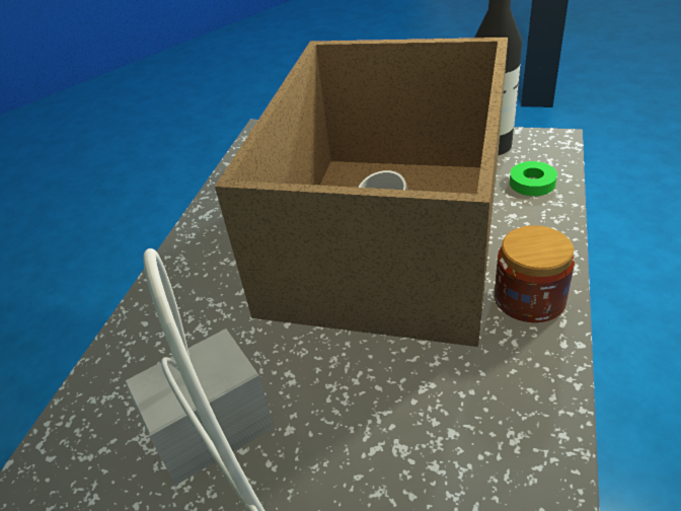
Q: Depth reading at the jar at <534, 274>?
A: 72.0 centimeters
Q: How much farther into the scene does pixel <62, 268> lie than pixel <613, 422>?
A: 58.3 centimeters
Q: Estimate how far from the lens pixel <175, 469> is.
A: 63.3 centimeters
Q: What depth does the camera see pixel <671, 469> at?
A: 126.3 centimeters
Q: How far is the jar at <534, 274> located from pixel <671, 469>?
A: 80.8 centimeters
Q: Seen from the camera, which is farther off, pixel <170, 467> or pixel <322, 115>?
A: pixel <322, 115>
Q: Report the point-to-point distance between pixel <175, 469> and pixel <170, 467>.
A: 0.8 centimeters
